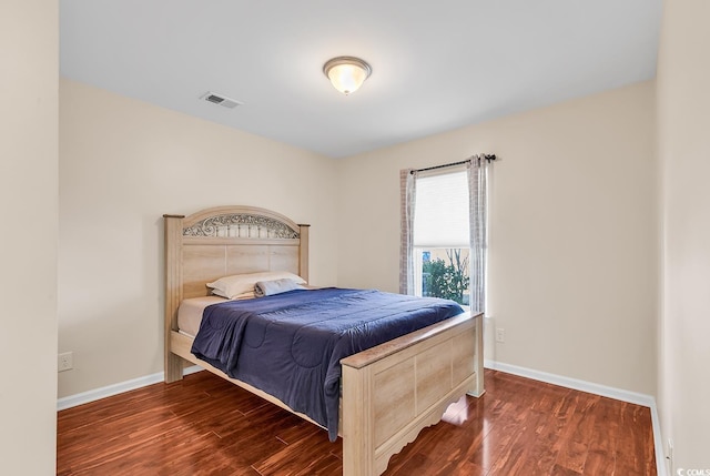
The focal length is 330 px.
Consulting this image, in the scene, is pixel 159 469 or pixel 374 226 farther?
pixel 374 226

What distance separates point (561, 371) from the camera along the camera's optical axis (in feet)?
9.74

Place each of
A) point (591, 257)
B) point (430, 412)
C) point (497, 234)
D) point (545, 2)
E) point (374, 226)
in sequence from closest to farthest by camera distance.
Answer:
point (545, 2) < point (430, 412) < point (591, 257) < point (497, 234) < point (374, 226)

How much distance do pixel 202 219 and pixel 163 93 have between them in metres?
1.17

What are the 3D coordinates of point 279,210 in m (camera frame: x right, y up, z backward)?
(-0.96, 0.35, -4.19)

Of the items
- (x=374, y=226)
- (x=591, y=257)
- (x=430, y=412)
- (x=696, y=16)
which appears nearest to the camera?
(x=696, y=16)

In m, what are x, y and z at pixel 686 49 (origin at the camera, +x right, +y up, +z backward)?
(1.07, 0.61, -1.07)

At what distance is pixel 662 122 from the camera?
1907 mm

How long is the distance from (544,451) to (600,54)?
2627 mm

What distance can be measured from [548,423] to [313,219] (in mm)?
3391

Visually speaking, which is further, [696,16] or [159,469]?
[159,469]

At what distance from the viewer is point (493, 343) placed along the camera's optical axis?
3.38 m

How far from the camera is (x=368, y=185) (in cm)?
454

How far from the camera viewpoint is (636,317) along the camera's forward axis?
2.63m

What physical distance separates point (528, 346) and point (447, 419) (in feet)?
4.19

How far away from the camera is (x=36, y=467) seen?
115 centimetres

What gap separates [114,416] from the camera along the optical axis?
2.45 metres

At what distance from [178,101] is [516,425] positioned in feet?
12.5

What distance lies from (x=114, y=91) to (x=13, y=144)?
2.13m

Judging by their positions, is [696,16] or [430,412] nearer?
[696,16]

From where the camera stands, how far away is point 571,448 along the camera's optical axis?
6.68 ft

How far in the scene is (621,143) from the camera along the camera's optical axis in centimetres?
271

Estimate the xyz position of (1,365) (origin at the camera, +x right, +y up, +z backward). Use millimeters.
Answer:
(-1166, -421, -1091)
